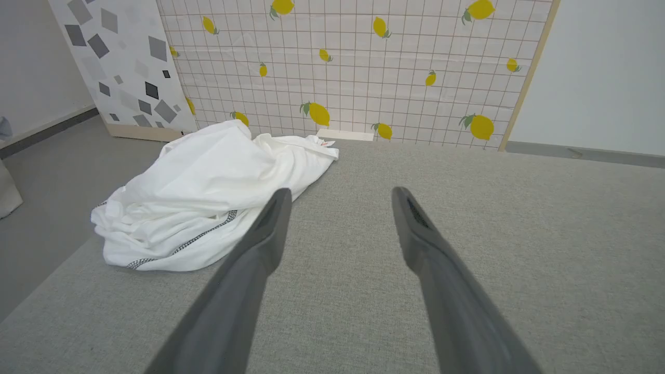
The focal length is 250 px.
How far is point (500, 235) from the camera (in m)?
0.27
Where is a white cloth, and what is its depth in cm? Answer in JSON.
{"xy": [174, 218], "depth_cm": 23.9}
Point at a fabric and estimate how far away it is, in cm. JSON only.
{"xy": [550, 222], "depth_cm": 28.0}
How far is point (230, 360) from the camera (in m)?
0.06
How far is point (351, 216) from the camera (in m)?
0.29
